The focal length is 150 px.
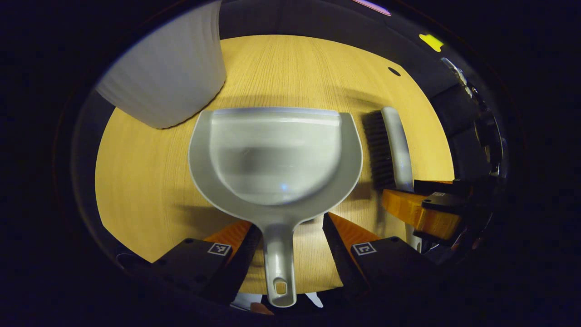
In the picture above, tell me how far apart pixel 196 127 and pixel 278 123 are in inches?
4.07

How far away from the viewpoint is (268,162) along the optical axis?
17.1cm

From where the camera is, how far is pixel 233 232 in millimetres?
104

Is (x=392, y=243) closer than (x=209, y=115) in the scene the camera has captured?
Yes

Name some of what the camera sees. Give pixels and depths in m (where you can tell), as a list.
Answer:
- white bin [170,68]
- grey dustpan [274,154]: 0.173 m

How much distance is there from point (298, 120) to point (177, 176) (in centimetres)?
19.2

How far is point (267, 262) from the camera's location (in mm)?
94

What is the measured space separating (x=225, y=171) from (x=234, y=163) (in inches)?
0.62

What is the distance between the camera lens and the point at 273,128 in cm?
17.7

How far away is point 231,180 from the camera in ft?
0.525

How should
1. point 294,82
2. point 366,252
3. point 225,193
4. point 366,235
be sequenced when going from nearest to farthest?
point 366,252 → point 366,235 → point 225,193 → point 294,82

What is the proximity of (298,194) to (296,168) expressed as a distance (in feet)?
0.117

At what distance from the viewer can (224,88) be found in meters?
0.195

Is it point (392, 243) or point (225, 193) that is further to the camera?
point (225, 193)

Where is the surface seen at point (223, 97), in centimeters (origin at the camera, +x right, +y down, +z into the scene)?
(-10.7, -12.4, 19.1)

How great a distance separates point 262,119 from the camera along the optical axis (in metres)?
0.174

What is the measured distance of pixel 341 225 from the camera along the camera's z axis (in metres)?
0.112

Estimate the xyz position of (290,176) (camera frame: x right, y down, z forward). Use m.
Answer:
(0.000, 0.014, 0.170)
